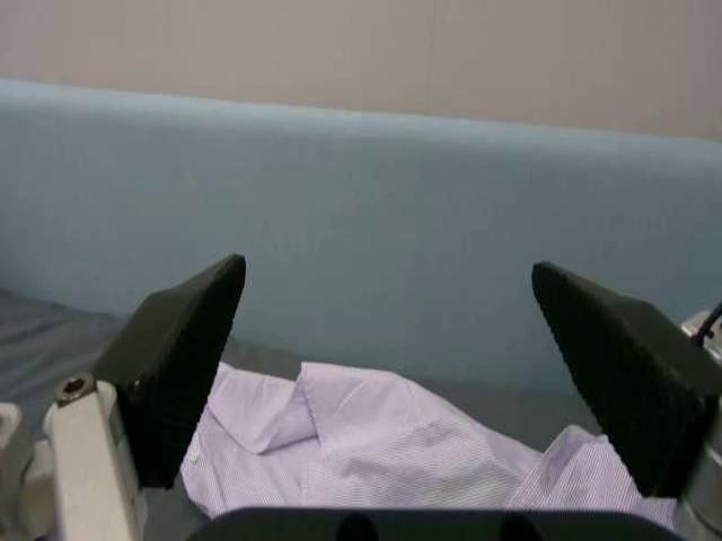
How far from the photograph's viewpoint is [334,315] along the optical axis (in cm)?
47.1

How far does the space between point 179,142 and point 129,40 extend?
222mm

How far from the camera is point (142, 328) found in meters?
0.087

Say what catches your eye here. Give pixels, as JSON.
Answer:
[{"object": "shirt", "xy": [373, 450]}]

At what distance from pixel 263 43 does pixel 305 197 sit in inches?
8.43

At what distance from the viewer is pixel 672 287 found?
0.394 metres

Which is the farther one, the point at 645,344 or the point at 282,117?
the point at 282,117

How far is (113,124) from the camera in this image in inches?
18.05

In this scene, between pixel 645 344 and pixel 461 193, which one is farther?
pixel 461 193

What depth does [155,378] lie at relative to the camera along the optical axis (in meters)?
0.075

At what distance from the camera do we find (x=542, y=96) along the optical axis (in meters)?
0.484

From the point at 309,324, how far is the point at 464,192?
229 mm

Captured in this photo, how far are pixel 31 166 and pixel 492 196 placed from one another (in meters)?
0.600

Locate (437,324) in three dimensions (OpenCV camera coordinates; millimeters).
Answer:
(99, 46, 451)

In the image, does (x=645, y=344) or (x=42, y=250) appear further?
(x=42, y=250)

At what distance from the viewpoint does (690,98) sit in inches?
18.24

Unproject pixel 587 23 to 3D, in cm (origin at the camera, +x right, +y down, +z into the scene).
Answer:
(29.2, -23.9, 45.9)

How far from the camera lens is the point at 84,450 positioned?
63 millimetres
